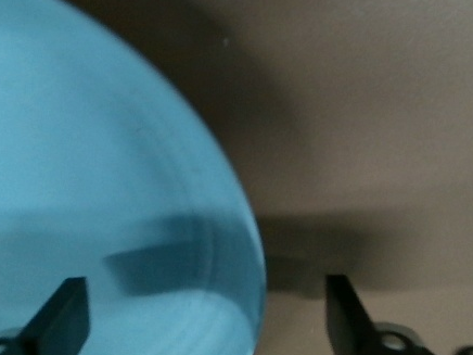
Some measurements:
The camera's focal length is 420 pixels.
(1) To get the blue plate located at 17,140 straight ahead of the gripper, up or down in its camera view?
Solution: In the picture, up.
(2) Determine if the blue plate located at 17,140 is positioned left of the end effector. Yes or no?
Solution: yes
